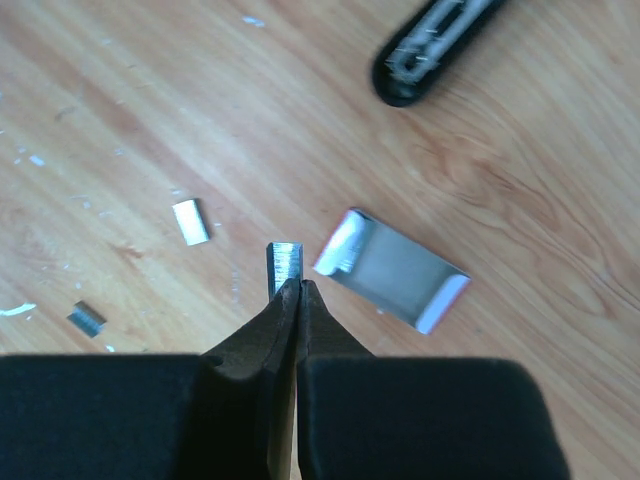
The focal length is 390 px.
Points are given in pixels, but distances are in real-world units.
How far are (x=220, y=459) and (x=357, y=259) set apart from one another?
17.2cm

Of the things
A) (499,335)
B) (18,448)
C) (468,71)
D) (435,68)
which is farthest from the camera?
(499,335)

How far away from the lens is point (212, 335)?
0.24 m

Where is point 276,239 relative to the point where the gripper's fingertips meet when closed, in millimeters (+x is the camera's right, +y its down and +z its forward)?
(-16, -18, 68)

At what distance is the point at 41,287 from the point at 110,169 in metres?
0.10

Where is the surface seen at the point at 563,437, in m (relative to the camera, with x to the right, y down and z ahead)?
(0.142, 0.115, 0.221)

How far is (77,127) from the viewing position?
0.22 m

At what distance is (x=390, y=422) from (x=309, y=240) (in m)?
0.18

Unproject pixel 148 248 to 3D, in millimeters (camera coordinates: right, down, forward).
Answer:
(-101, 7, 231)

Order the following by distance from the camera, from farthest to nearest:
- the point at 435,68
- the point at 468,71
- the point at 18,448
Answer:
the point at 468,71 > the point at 435,68 > the point at 18,448

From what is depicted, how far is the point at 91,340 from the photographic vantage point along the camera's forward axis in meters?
0.26

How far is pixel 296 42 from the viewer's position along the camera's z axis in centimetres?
18.8

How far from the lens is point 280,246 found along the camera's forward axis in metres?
0.15

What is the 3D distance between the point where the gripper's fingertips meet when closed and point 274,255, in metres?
0.02

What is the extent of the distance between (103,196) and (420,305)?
0.19 meters

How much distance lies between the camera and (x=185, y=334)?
0.798 feet

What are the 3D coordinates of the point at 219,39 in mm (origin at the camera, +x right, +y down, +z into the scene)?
(-49, -99, 193)

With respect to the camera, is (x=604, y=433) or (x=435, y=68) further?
(x=604, y=433)

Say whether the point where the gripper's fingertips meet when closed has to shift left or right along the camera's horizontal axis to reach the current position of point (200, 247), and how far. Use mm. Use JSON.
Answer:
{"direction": "left", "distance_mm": 61}

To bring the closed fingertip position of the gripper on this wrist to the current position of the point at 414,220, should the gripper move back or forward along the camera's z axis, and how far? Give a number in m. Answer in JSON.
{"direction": "forward", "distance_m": 0.053}

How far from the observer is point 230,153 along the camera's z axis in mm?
208

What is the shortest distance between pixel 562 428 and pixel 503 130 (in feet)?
0.56

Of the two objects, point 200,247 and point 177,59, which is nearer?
point 177,59

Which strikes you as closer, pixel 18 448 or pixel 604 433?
pixel 18 448

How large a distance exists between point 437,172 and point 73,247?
22.0 centimetres

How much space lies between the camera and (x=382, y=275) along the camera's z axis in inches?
8.30

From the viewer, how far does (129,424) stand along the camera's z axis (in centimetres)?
3.0
